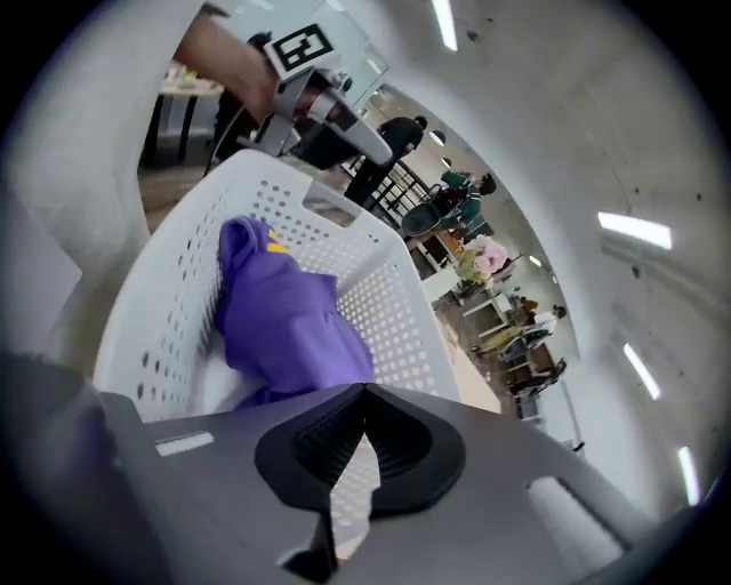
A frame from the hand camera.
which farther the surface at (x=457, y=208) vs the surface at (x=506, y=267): surface at (x=506, y=267)
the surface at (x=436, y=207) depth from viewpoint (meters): 1.76
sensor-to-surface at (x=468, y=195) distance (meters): 1.53
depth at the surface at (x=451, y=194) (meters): 1.61
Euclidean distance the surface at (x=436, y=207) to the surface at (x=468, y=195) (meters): 0.37
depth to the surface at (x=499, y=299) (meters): 3.15
